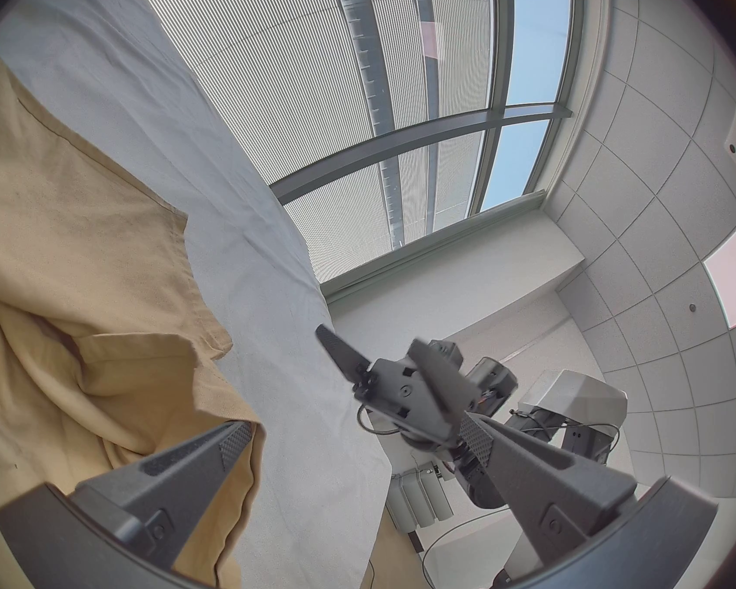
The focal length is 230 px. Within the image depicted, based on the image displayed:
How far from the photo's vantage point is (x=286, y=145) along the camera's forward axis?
1.057m

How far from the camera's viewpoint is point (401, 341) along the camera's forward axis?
1.919 m

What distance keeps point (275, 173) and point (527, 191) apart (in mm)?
2694

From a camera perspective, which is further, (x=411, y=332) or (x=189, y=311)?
(x=411, y=332)

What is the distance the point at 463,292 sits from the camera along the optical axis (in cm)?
200.3

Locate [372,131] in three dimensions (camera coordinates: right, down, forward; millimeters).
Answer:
(42, -982, 1195)

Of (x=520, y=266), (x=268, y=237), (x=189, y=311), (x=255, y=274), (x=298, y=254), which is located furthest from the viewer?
(x=520, y=266)

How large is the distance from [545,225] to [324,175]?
98.17 inches

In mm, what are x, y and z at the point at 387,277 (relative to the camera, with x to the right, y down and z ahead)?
(181, -161, 2124)

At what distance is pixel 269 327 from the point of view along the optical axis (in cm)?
42.5

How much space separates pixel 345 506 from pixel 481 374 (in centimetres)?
38.0

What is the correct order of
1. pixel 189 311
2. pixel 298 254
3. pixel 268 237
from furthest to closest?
pixel 298 254, pixel 268 237, pixel 189 311

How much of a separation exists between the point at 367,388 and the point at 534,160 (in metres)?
2.876

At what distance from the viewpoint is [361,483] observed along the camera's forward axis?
46.3cm

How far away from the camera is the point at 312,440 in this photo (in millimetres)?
362

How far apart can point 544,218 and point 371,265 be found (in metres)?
2.163

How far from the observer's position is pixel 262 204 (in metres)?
0.784

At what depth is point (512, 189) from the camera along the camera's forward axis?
212.4 cm

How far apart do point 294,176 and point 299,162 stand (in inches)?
3.41

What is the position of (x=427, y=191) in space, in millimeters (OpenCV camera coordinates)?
(473, -814, 1676)

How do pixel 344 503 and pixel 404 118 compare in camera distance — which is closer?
pixel 344 503

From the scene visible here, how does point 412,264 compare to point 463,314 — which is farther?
point 412,264

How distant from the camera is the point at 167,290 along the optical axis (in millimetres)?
189
